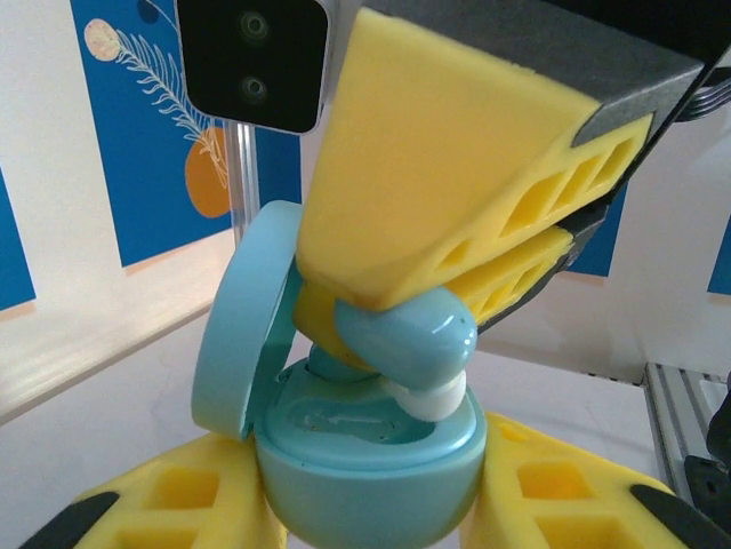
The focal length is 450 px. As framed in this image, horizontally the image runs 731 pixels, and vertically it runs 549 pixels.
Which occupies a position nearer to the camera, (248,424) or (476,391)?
(248,424)

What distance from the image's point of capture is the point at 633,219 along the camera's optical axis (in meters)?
0.62

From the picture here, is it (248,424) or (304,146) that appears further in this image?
(304,146)

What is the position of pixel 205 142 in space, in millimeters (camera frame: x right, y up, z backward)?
(-285, 228, -788)

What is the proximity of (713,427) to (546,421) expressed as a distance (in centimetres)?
19.7

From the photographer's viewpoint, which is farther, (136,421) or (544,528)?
(136,421)

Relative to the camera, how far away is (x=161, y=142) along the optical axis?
2.303ft

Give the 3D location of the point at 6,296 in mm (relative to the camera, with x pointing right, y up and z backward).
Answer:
(-433, -30, -534)

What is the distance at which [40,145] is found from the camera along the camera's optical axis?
543 millimetres

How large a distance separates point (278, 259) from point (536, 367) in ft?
2.19

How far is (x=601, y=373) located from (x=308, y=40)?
744 mm

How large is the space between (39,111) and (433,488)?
2.160ft

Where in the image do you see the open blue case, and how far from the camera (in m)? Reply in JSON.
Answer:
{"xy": [366, 492], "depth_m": 0.066}

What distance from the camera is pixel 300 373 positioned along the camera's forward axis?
3.23 inches

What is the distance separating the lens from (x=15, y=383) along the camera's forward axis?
1.826 ft

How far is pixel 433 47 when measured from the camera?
5.4 cm

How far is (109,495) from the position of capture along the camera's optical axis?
0.216 feet

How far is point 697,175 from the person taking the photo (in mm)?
578
